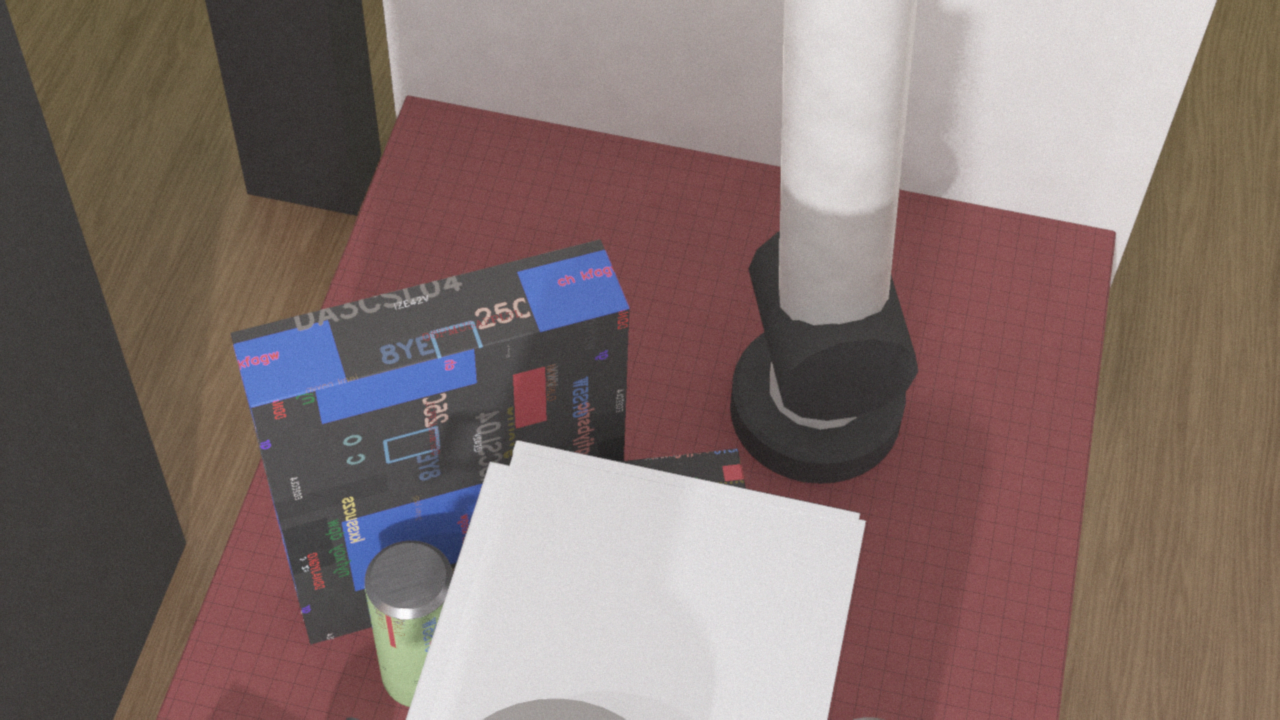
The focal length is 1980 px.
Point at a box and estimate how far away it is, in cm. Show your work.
Position in the image: (426, 410)
Endpoints: (269, 488), (625, 398)
Span in pixels = sqrt((625 - 269)**2 + (488 - 398)**2) = 367 px
Physical span ~ 21.5 cm
Depth = focal length * physical span / span in pixels = 1980 * 21.5 / 367 = 116.0 cm
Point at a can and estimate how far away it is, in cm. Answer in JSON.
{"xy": [405, 610], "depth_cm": 116.8}
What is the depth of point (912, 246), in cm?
150.2
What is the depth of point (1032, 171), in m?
1.48
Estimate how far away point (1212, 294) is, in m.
2.63
